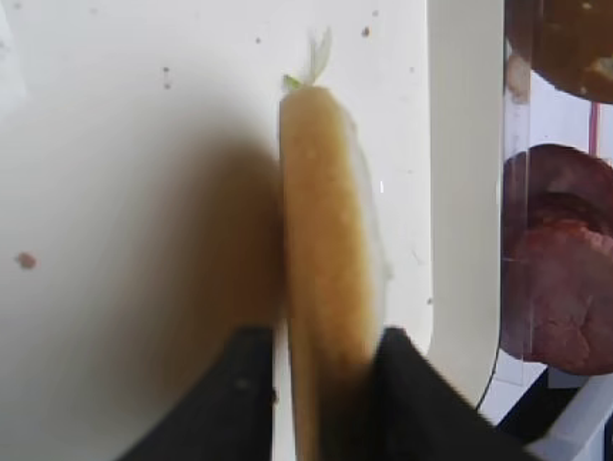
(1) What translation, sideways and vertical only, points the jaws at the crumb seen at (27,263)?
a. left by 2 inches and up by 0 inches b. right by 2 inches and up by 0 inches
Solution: a
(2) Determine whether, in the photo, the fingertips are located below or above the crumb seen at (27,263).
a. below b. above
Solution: a
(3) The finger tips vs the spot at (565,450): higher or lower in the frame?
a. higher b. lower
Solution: a
